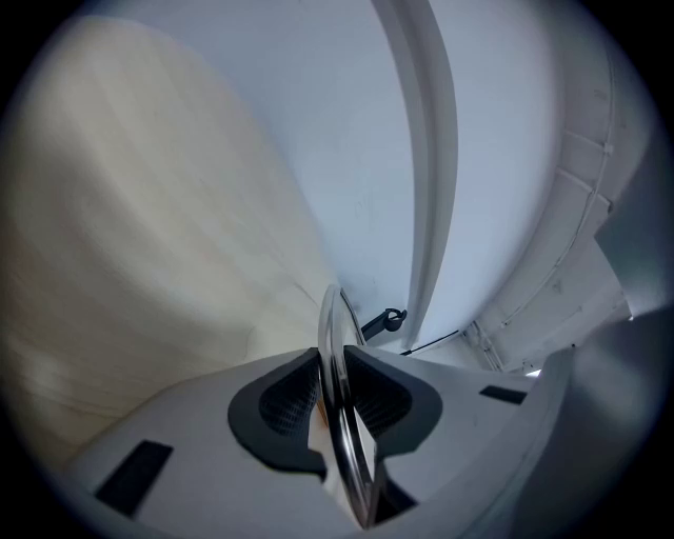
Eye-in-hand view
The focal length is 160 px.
Q: I want to know how far the spot at (250,172) is from the camera. (in metres)
A: 0.209
Q: Where along the depth axis is the spot at (206,176), counting from the camera? (in metres)
A: 0.112
Q: Find the depth of the spot at (354,132). (in metres)
A: 0.568
Q: is the spot at (249,307) closer than 0.07 m to the camera
A: No
Q: what is distance of the spot at (397,311) to the camera
(in metres)
A: 1.206
